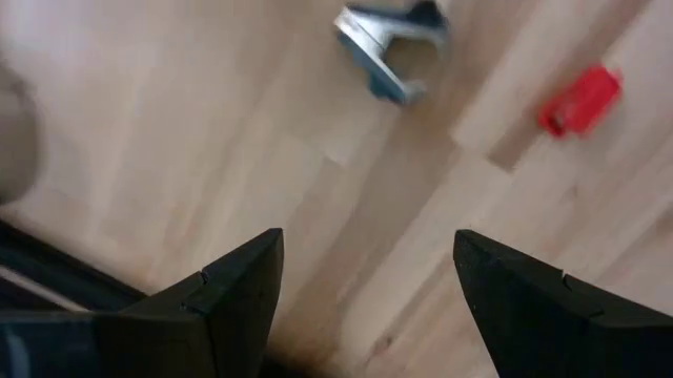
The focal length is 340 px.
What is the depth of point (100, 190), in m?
0.242
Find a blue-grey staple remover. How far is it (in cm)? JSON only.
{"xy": [369, 37], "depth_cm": 17.2}
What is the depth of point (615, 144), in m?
0.192
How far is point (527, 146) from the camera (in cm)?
19.8
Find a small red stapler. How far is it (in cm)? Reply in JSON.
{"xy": [580, 100], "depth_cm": 16.9}
